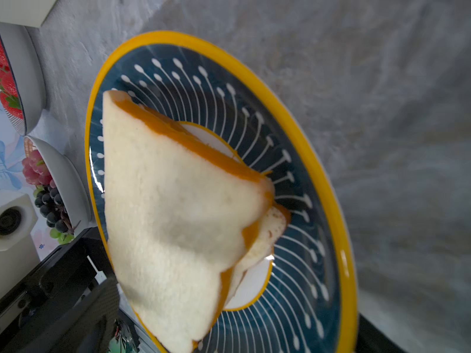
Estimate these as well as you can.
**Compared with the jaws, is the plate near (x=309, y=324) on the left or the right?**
Right.

